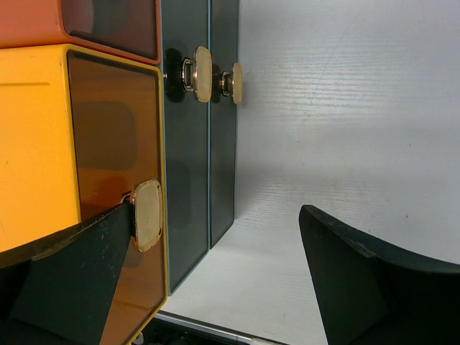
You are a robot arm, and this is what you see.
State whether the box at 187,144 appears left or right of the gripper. Left
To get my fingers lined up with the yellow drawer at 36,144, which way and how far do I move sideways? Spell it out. Three inches left
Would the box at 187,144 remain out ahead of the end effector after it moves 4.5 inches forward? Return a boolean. False
